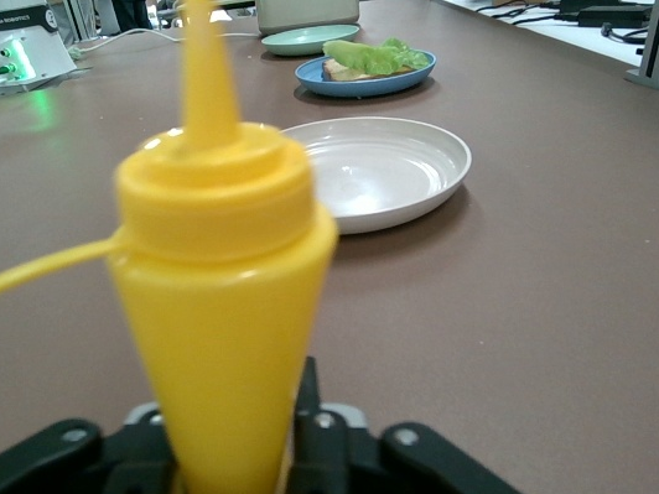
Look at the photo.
Operator: For a straight-on approach to the yellow bottle at (218, 321), what lateral and vertical repositioning does the gripper need first?
Robot: 1 millimetre to the left; 53 millimetres up
